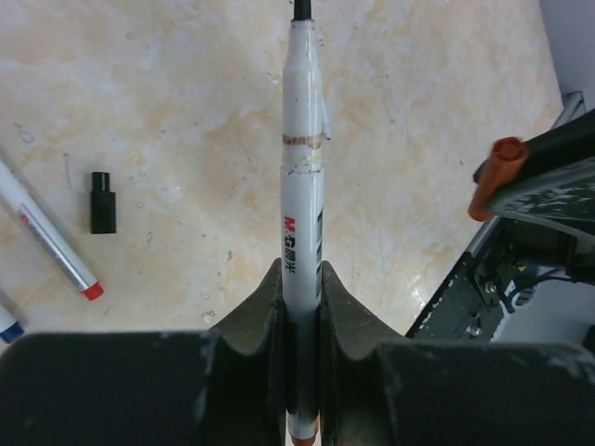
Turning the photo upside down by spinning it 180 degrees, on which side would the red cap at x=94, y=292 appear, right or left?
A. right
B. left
A.
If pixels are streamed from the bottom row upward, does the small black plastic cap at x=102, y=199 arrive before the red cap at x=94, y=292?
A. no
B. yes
A.
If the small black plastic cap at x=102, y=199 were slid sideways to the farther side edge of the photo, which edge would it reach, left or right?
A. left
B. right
B.
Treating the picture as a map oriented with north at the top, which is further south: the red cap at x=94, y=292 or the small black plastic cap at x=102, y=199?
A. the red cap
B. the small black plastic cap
A.
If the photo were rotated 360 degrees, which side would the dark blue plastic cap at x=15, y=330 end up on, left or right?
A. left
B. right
A.
